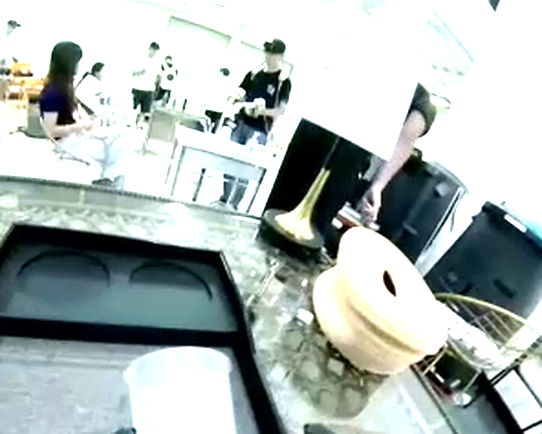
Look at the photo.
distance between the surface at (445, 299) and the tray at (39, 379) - 1534 mm.
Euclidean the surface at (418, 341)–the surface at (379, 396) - 89 mm.
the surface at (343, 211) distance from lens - 1729 mm.
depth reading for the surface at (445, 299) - 1241 mm.
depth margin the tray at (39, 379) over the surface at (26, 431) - 32 mm.
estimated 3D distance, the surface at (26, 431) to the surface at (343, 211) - 1746 mm.
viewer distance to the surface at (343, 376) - 288 mm.
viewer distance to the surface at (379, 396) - 282 mm.
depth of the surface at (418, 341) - 260 mm.
